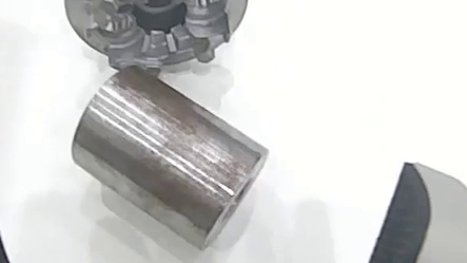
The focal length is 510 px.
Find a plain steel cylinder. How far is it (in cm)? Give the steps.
Position in the image: (144, 139)
Opposite edges: (131, 202), (196, 105)
Size in the image = √((196 − 131)² + (202 − 105)²) = 117 px
Physical size ≈ 3.5 cm
Distance = focal length × physical size ÷ size in the image = 510 × 3.5 ÷ 117 = 15.3 cm
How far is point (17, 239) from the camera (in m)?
0.18
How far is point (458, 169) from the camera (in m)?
0.18
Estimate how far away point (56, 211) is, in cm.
18.1
